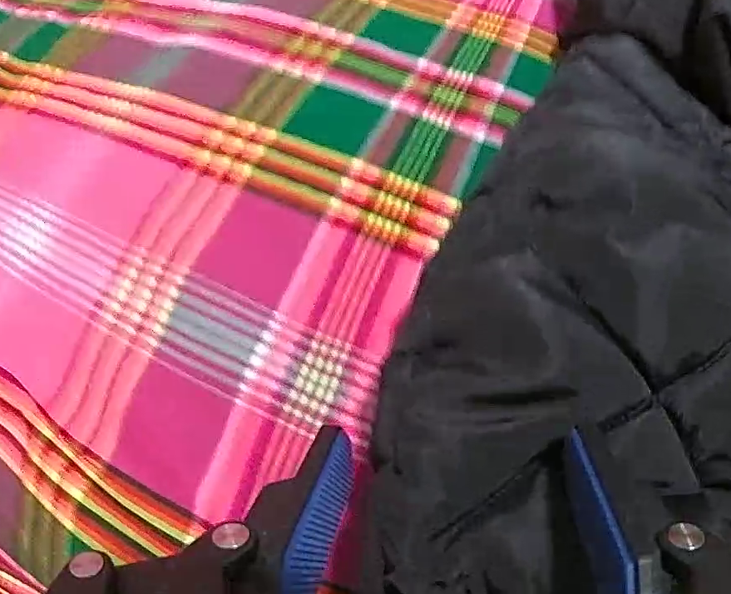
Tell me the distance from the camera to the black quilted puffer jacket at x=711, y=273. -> 12.5 cm
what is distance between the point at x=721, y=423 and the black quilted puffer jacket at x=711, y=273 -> 4.5 cm
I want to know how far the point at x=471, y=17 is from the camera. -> 24.1 cm
